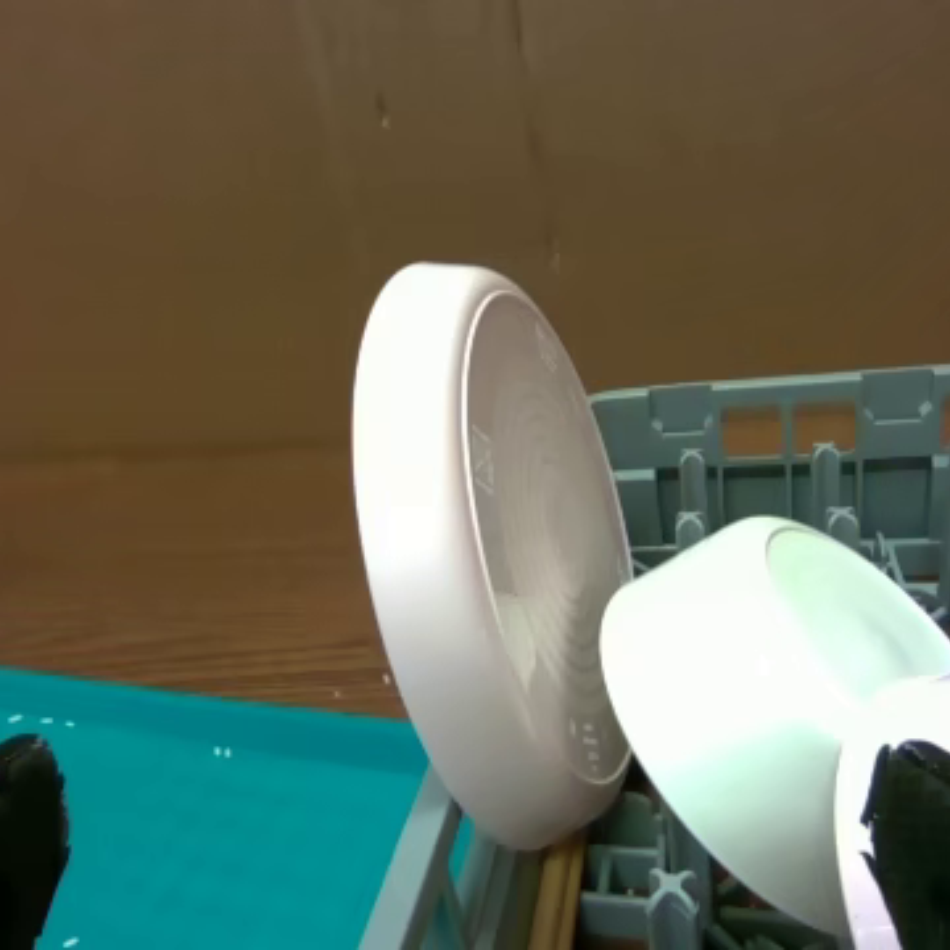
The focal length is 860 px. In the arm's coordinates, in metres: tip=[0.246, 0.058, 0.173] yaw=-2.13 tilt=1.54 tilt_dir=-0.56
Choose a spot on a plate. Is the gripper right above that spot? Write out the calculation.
Plate: at (476, 552)
Going straight down, the gripper lands: below the picture
Error right in the picture: about -0.004 m
Error up in the picture: about 0.098 m
Picture right, in the arm's axes = (cos(yaw), sin(yaw)) = (cos(-2.13), sin(-2.13)) = (-0.531, -0.848)
Picture up, in the arm's axes = (-sin(yaw), cos(yaw)) = (0.848, -0.531)
Move = error right * picture right + error up * picture up = -0.004 * (-0.531, -0.848) + 0.098 * (0.848, -0.531) = (0.085, -0.049) m
New position = tip + move = (0.246, 0.058) + (0.085, -0.049) = (0.331, 0.009) m
Distance to move = sqrt(0.085^2 + (-0.049)^2) = 0.098 m
Lined up (within 0.02 m)? 0.098 >= 0.02, so no
